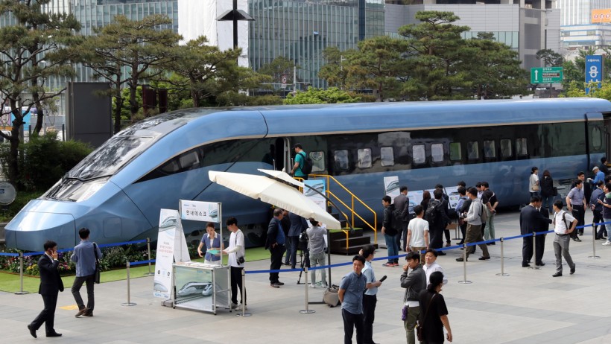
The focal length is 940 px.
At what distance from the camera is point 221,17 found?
30.6 m

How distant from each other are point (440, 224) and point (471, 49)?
1593 inches

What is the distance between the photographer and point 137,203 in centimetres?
2161

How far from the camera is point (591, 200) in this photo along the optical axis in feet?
80.0

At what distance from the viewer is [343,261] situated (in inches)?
854

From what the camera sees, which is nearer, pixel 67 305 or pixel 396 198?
pixel 67 305

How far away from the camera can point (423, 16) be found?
62.1 metres

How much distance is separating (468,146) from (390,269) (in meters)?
9.61

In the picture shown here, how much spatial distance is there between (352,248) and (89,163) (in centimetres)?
663

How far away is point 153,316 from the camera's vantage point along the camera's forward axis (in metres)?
16.2

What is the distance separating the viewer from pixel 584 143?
32906 mm

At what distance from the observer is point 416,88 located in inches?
2251

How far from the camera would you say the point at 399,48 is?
188 ft

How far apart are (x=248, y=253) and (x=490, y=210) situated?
6.13 meters

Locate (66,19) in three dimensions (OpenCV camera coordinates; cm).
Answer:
(-781, -498, 3073)

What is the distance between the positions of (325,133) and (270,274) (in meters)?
7.25

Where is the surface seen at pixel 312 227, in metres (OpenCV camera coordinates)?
(0.13, 1.05, 17.83)

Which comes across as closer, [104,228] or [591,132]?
[104,228]

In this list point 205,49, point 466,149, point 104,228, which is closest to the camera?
point 104,228

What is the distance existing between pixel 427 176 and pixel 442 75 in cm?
3240

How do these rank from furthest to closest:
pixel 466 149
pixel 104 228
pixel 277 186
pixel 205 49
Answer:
1. pixel 205 49
2. pixel 466 149
3. pixel 104 228
4. pixel 277 186

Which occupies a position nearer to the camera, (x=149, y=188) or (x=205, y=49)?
(x=149, y=188)

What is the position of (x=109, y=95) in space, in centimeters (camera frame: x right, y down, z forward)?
(-630, -246, 3025)
